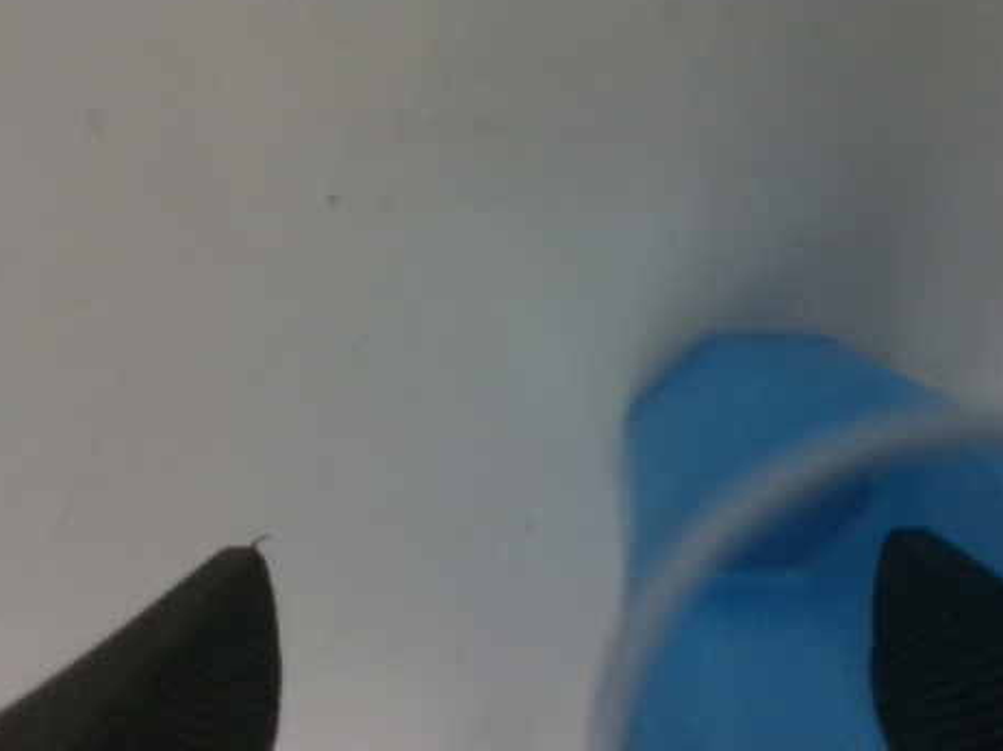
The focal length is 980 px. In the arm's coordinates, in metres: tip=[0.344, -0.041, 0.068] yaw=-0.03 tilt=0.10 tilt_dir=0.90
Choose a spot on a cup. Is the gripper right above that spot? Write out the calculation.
Cup: at (802, 511)
Spot straight below the gripper: (551, 435)
Gap right in the image ≈ 0.045 m
Gap up in the image ≈ -0.018 m
Image right, in the arm's axes = (cos(yaw), sin(yaw)) = (cos(-0.03), sin(-0.03)) = (1.000, -0.030)
Image up, in the arm's axes = (-sin(yaw), cos(yaw)) = (0.030, 1.000)
Move = gap right * image right + gap up * image up = 0.045 * (1.000, -0.030) + (-0.018) * (0.030, 1.000) = (0.044, -0.019) m
Target = tip + move = (0.344, -0.041) + (0.044, -0.019) = (0.388, -0.060) m
Distance to move = sqrt(0.044^2 + (-0.019)^2) = 0.048 m
Lined up (within 0.02 m)? 0.048 >= 0.02, so no
